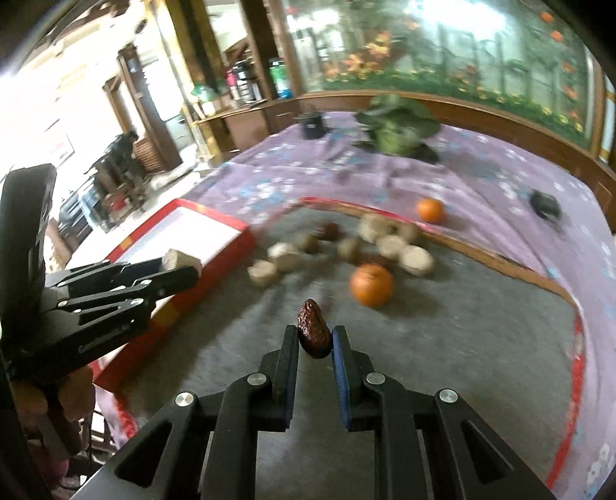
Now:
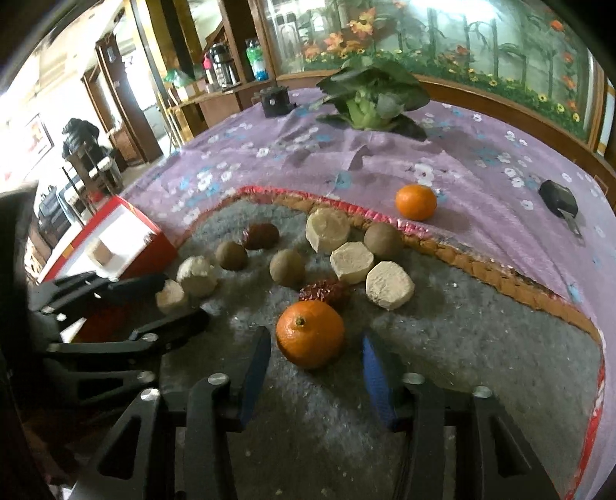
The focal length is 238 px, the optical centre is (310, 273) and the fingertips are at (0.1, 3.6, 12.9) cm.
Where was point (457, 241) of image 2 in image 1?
[458, 235]
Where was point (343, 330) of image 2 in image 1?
[393, 283]
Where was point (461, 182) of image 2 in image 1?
[463, 196]
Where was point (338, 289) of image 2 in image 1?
[385, 261]
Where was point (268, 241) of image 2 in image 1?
[333, 235]
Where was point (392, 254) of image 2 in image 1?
[417, 243]
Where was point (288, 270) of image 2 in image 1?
[353, 251]
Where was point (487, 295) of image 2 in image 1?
[481, 269]
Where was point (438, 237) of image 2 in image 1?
[445, 233]
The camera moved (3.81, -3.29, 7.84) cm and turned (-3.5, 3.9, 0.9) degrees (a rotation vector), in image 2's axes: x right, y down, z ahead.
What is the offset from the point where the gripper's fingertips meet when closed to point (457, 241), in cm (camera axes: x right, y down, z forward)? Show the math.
In image 1: (458, 235)
Lens distortion: too large to triangulate
Estimated depth ≈ 14.7 cm
Right of the camera ≈ 10.6 cm
Down from the camera ≈ -2.3 cm
Offset = (right, down, depth) - fingertips = (10.6, -2.3, 14.7) - (0.1, 3.6, 12.9) = (10.5, -5.9, 1.8) cm
If I closed now, would that point be between the fingertips? no
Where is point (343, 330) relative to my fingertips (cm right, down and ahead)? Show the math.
In image 1: (393, 283)
Lens distortion: small
With the camera's turn undone = (393, 283) rotated by (3.5, -3.9, -0.9) degrees = (375, 267)
Parallax in y = 267 - 330 = -63 px
Pixels from centre = 267 - 273 = -6 px
Depth = (focal length · move down - pixels from centre · move ahead) / parallax = (238 · (-3.29) - (-6) · 7.84) / (-63) = (-783.02 - (-47.04)) / (-63) = -735.98 / (-63) = 11.7 cm
Right of the camera = (x - centre x) · depth / focal length = (343 - 310) · 11.7 / 238 = 1.6 cm
Down from the camera = (y - centre y) · depth / focal length = (330 - 273) · 11.7 / 238 = 2.8 cm
Offset = (right, down, depth) - fingertips = (1.6, 2.8, 11.7) - (0.1, 3.6, 12.9) = (1.5, -0.8, -1.2) cm
If I closed now, would that point be between the fingertips? maybe
